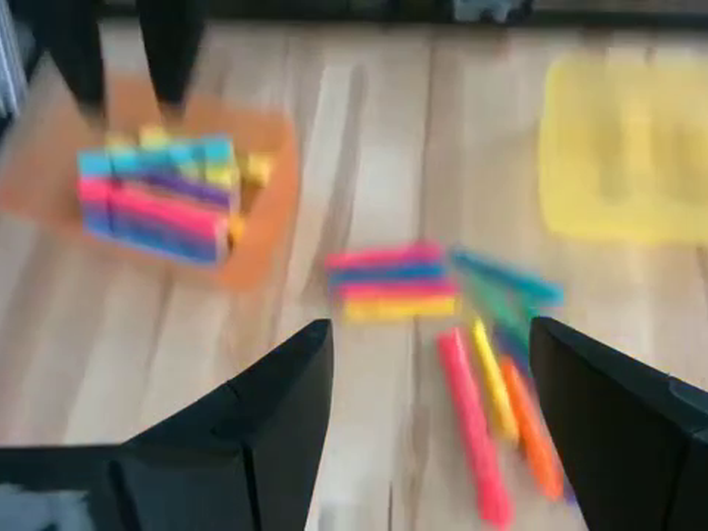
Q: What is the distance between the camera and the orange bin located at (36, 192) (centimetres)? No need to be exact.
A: 38cm
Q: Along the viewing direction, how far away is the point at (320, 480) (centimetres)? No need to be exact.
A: 31cm
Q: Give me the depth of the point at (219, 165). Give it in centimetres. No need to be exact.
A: 38cm
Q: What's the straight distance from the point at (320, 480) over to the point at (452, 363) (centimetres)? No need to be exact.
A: 11cm
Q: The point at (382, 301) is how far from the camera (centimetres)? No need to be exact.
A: 35cm
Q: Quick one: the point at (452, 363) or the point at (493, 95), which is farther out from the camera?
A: the point at (493, 95)
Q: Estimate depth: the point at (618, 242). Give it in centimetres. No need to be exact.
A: 35cm
